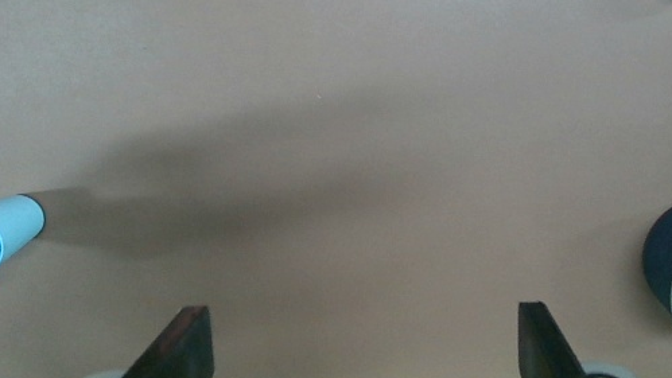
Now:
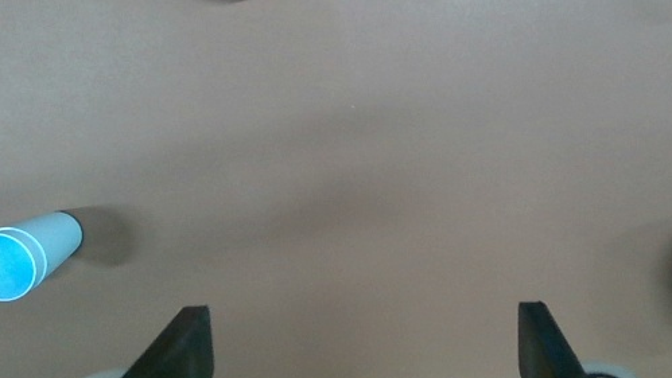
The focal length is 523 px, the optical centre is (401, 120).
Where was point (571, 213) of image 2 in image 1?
[538, 208]
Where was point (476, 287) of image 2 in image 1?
[440, 280]
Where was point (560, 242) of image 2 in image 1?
[526, 238]
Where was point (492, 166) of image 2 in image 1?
[458, 159]
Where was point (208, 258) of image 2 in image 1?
[171, 246]
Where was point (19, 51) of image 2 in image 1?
out of view
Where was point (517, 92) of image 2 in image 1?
[485, 85]
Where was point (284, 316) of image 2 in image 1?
[248, 305]
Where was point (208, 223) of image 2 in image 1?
[171, 211]
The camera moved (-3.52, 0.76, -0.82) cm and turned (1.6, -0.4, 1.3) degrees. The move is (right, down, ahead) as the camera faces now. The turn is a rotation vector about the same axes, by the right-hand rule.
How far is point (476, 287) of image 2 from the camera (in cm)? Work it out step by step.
Match in image 1: (440, 280)
Lens distortion: small
Without the rotation = (440, 280) rotated by (-1.6, 0.4, -1.3) degrees = (448, 295)
Parallax in x = 448 - 476 = -28 px
Pixels from centre = 448 - 401 = 47 px
Depth = (focal length · move right - pixels from centre · move ahead) / parallax = (523 · (-3.52) - 47 · (-0.82)) / (-28) = (-1840.96 - (-38.54)) / (-28) = -1802.42 / (-28) = 64.4 cm
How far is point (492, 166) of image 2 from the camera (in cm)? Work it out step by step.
Match in image 1: (458, 159)
Lens distortion: small
Without the rotation = (458, 159) rotated by (-1.6, 0.4, -1.3) degrees = (463, 172)
Parallax in x = 463 - 492 = -29 px
Pixels from centre = 463 - 401 = 62 px
Depth = (focal length · move right - pixels from centre · move ahead) / parallax = (523 · (-3.52) - 62 · (-0.82)) / (-29) = (-1840.96 - (-50.84)) / (-29) = -1790.12 / (-29) = 61.7 cm
